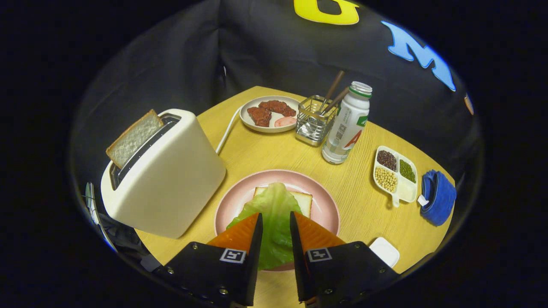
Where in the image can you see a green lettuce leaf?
(276, 201)

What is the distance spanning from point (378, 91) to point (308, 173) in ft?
1.572

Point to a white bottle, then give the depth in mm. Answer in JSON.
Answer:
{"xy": [346, 128], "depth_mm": 219}

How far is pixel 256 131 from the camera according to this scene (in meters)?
0.387

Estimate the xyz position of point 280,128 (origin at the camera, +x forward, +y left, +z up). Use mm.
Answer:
(357, -7, 94)

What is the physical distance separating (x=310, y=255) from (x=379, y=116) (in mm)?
628

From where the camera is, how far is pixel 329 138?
0.894ft

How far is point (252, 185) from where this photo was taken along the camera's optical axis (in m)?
0.251

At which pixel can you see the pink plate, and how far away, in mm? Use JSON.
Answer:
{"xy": [327, 205], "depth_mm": 226}

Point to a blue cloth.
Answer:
(437, 197)

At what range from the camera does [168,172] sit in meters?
0.139

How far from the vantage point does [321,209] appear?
22.9 cm

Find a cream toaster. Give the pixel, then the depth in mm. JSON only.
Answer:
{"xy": [171, 184], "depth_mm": 149}

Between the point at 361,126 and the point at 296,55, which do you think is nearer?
the point at 361,126

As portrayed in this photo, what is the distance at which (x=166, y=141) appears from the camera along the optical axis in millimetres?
129

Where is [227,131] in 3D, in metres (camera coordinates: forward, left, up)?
(0.371, 0.141, 0.089)

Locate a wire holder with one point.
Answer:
(315, 121)

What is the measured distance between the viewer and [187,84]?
563mm

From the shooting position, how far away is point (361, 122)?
0.199m

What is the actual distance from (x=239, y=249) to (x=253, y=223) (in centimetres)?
4.1

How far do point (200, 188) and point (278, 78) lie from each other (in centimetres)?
64.1

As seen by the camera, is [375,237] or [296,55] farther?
[296,55]

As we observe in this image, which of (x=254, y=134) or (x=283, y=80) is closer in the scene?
(x=254, y=134)
